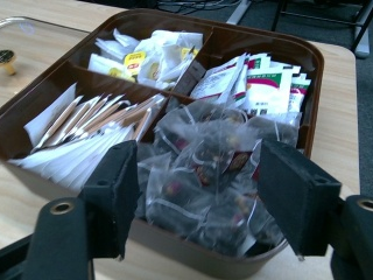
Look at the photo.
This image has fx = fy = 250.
Question: In this picture, how far from the camera is the gold knob at column 1, row 57?
Answer: Its depth is about 32.2 centimetres.

Question: In this picture, how far from the camera is the spot at column 369, row 159?
Answer: Its depth is about 103.9 centimetres.

Question: In this picture, how far from the camera is the spot at column 183, row 123?
Answer: Its depth is about 21.5 centimetres.

Question: In this picture, how far from the camera is the spot at column 234, row 173?
Answer: Its depth is about 18.8 centimetres.

